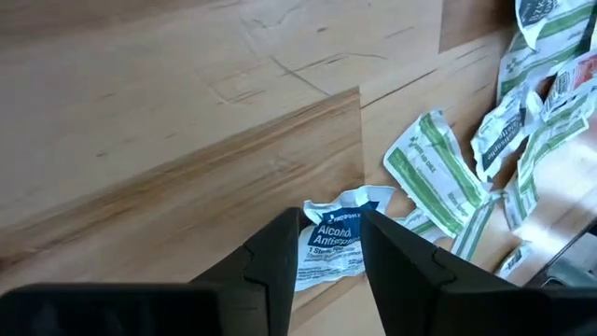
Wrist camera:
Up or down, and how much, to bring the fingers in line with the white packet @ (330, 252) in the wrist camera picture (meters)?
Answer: down by 0.016
